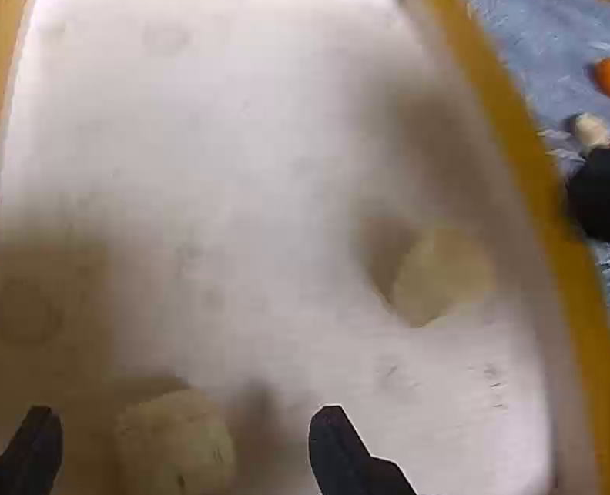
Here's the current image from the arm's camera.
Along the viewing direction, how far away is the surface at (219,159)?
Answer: 18.1 cm
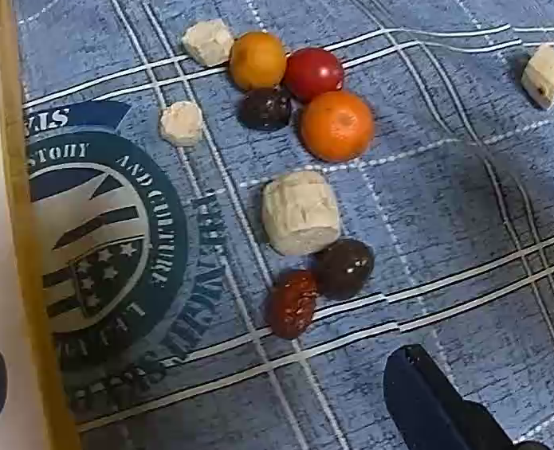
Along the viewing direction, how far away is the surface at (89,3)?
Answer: 26.4 cm
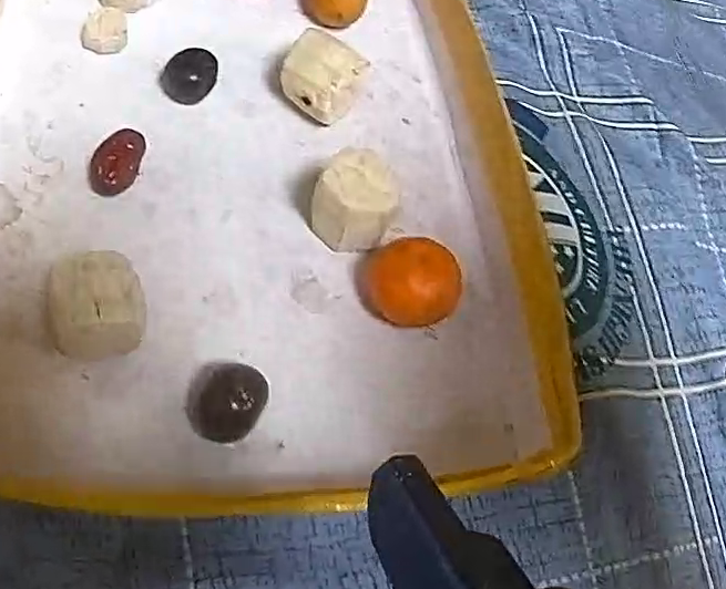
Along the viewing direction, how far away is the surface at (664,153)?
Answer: 37.3 cm
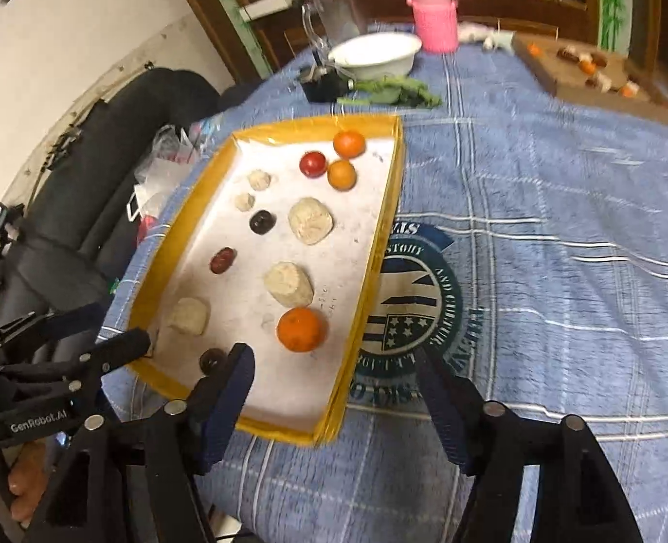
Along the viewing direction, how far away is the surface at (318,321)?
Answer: 21.7 cm
